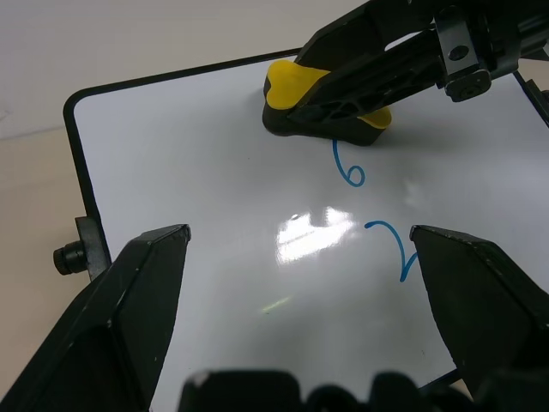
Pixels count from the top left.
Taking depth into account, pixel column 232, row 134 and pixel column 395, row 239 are 102 mm apart.
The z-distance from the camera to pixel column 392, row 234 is 174 mm.
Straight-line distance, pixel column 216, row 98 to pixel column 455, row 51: 119 mm.
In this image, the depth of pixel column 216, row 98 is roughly 189 mm.
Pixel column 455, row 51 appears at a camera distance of 134 mm.
